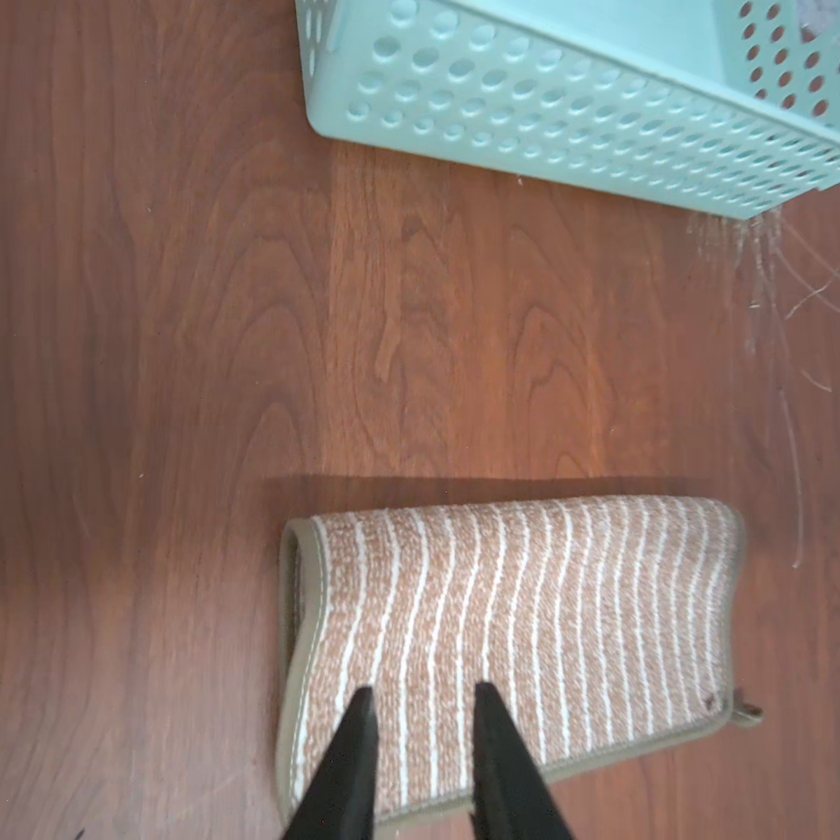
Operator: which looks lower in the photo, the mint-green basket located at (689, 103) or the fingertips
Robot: the fingertips
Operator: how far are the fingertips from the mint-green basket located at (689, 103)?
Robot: approx 0.232 m
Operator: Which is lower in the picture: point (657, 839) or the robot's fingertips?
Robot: point (657, 839)
